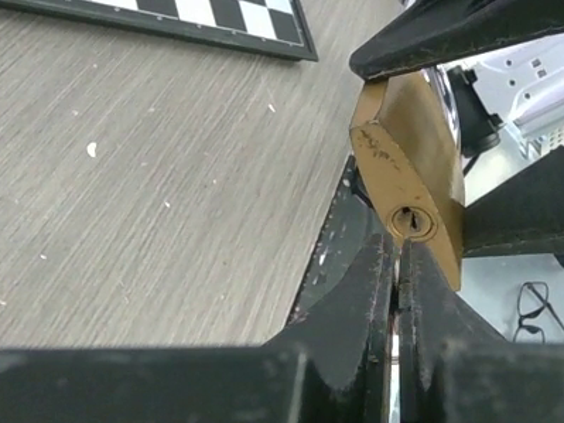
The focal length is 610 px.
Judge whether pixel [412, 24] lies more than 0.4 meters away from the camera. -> No
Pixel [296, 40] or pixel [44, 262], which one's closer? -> Pixel [44, 262]
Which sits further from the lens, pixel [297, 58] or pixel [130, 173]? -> Pixel [297, 58]
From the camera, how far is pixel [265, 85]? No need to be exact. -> 0.58 meters
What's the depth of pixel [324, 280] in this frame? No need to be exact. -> 0.54 meters
